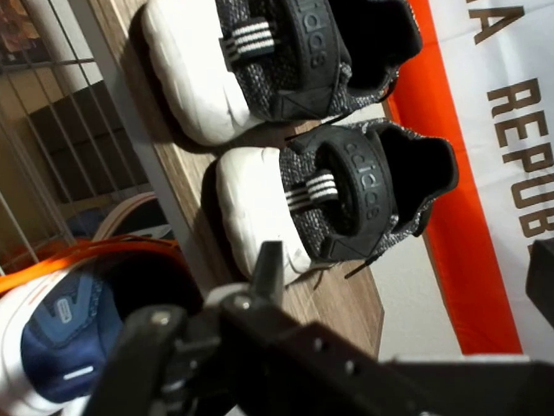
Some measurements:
Prompt: Which one is closer to the lens, the spot at pixel x=136, y=338 or the shoe rack @ x=340, y=305, in this image?
A. the shoe rack @ x=340, y=305
B. the spot at pixel x=136, y=338
Response: B

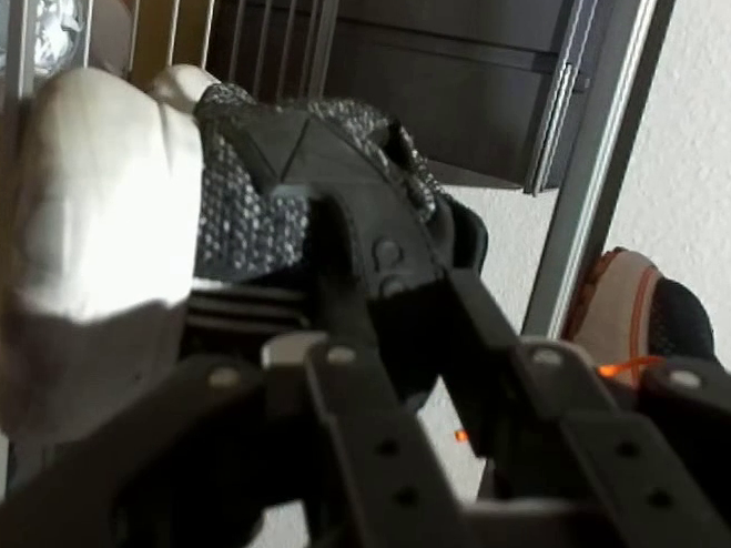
Prompt: Which one is closer to the lens, the dark box @ x=419, y=42 or the spot at pixel x=155, y=357, in this image?
A. the spot at pixel x=155, y=357
B. the dark box @ x=419, y=42
Response: A

